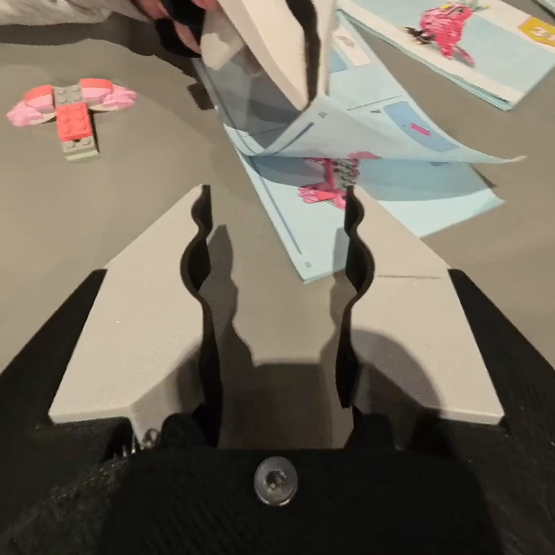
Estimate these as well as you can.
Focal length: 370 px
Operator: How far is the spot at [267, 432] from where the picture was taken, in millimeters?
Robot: Approximately 155 mm.
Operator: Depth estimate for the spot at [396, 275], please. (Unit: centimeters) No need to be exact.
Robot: It's about 9 cm away.
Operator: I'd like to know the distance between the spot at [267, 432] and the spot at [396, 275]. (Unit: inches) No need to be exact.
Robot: Somewhere around 4 in.
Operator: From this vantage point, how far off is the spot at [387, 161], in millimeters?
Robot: Maybe 212 mm.
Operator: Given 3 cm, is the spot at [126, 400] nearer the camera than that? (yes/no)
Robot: no
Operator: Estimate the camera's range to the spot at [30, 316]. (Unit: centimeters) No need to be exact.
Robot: I'd estimate 17 cm.
